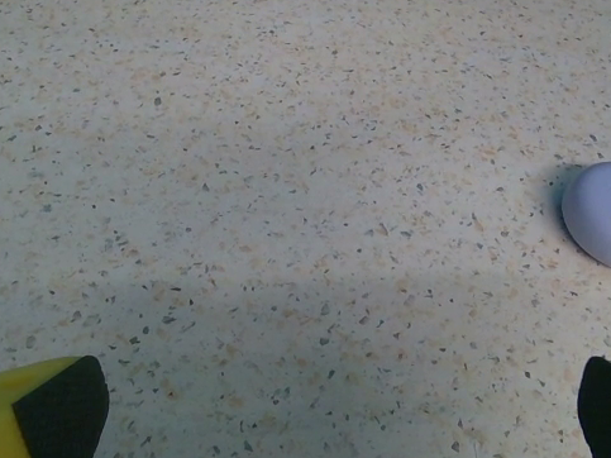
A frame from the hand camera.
The point at <434, 28>: less than 17 cm from camera? No.
dist the point at <220, 358> to the point at <475, 41>, in centimeters? Digits only. 22
What depth would a depth sensor at the camera report for the point at <91, 444>, in centimeters? Digits only. 9
What is the depth value of the point at <475, 41>, in centimeters? Digits only. 27
Is the point at <195, 273> nearer than 11 cm to the camera or not? No.
I want to know how far the point at <204, 266> is from the camera. I need it in centimeters. Digits only. 18
Checking: how far is the point at <220, 358> from my camera right now, in centimeters? Digits only. 16
